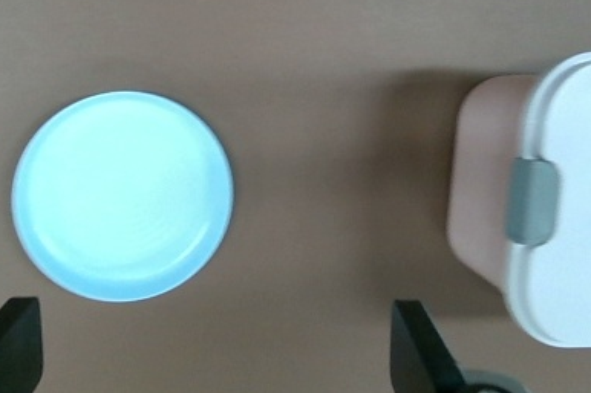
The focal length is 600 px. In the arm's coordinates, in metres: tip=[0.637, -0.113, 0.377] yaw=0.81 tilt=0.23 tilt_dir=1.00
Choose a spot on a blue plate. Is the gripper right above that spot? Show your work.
Blue plate: at (123, 187)
Spot straight below the gripper: (146, 163)
Gap right in the picture ~ -0.020 m
Gap up in the picture ~ -0.021 m
Picture right, in the arm's axes = (cos(yaw), sin(yaw)) = (cos(0.81), sin(0.81)) = (0.689, 0.724)
Picture up, in the arm's axes = (-sin(yaw), cos(yaw)) = (-0.724, 0.689)
Move = gap right * picture right + gap up * picture up = -0.020 * (0.689, 0.724) + (-0.021) * (-0.724, 0.689) = (0.001, -0.029) m
New position = tip + move = (0.637, -0.113) + (0.001, -0.029) = (0.638, -0.142) m
Distance to move = sqrt(0.001**2 + (-0.029)**2) = 0.029 m
Lined up (within 0.02 m)? 0.029 >= 0.02, so no
